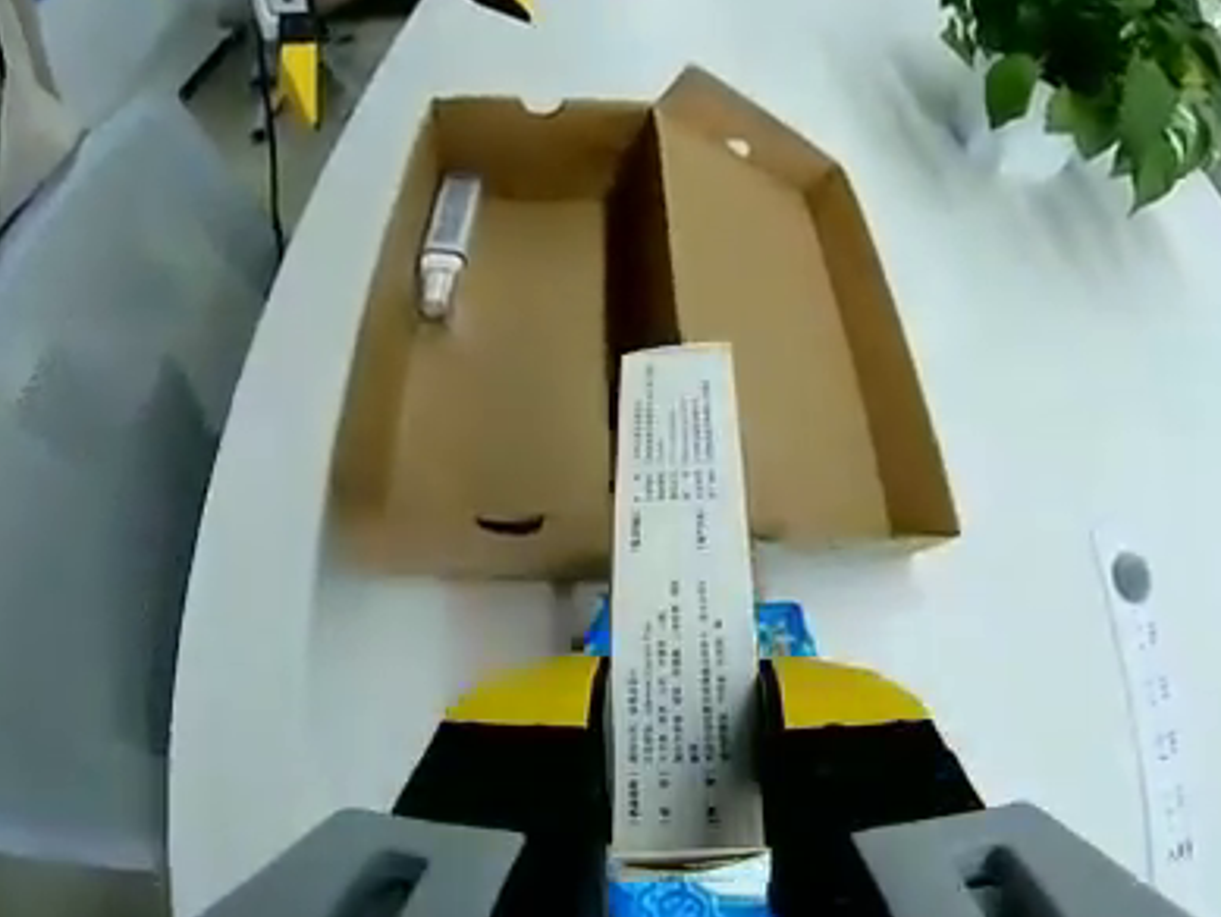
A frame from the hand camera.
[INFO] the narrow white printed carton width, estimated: 2.7 cm
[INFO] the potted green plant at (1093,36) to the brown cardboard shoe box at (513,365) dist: 53.5 cm
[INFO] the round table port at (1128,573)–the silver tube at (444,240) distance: 51.8 cm
